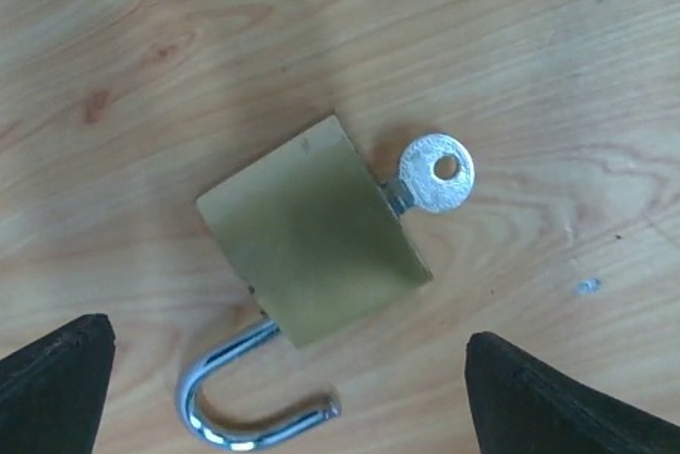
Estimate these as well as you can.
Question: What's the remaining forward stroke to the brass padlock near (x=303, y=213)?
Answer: 0.024 metres.

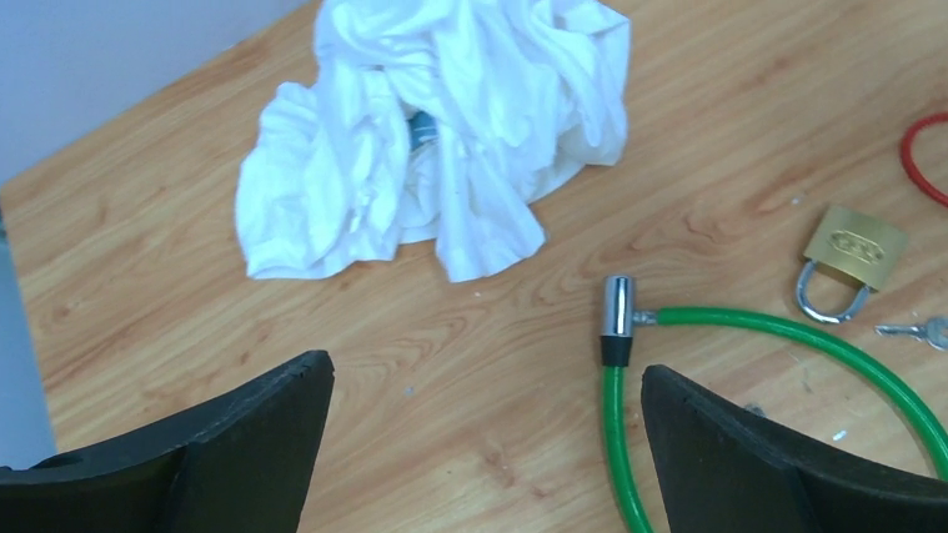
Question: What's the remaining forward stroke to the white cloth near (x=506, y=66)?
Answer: 0.234 metres.

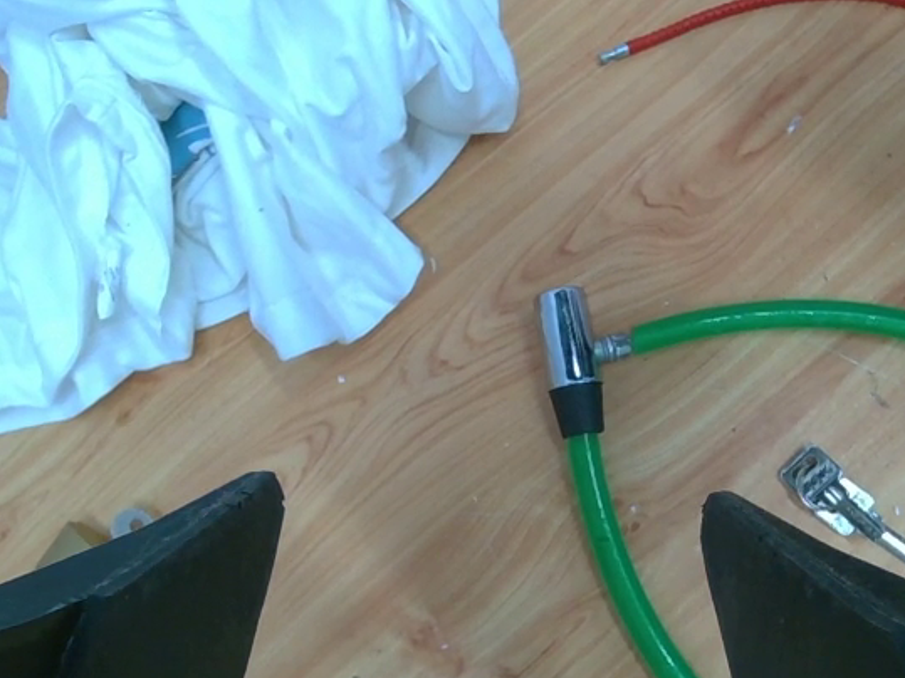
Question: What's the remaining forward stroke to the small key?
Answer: 0.069 metres.

